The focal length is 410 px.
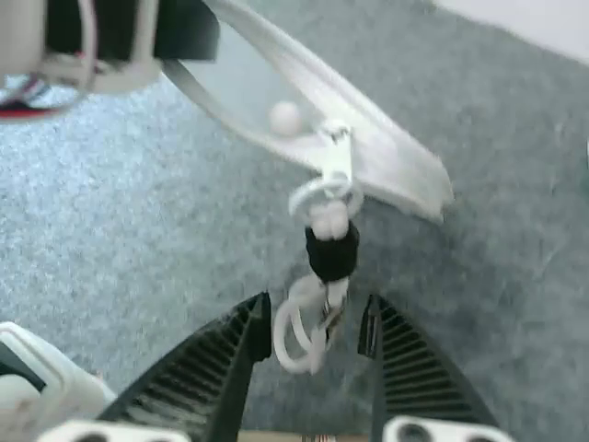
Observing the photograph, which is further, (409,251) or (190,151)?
(190,151)

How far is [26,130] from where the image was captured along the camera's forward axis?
42.7 centimetres

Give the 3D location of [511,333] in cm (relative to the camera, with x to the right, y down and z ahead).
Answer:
(12.5, 6.7, 25.0)

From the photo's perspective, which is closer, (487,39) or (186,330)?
(186,330)

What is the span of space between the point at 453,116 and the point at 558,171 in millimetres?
100

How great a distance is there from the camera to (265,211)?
0.327m

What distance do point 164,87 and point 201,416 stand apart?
1.426ft

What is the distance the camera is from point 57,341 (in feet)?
0.940

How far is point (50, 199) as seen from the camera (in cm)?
37.2

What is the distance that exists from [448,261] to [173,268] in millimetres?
197

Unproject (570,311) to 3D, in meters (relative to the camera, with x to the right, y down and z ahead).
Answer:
(0.162, 0.055, 0.252)

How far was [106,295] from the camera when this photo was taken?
0.996ft

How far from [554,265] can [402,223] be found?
10.0 cm

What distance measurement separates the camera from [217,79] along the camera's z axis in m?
0.452

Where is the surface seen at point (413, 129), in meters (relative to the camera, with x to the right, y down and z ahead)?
(0.098, -0.082, 0.367)

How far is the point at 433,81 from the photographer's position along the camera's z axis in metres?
0.415

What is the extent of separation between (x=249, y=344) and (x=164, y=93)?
15.68 inches

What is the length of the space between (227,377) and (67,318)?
256 millimetres

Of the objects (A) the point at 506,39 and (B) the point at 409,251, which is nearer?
(B) the point at 409,251

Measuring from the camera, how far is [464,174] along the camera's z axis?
0.321 m

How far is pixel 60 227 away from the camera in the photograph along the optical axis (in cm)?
35.2
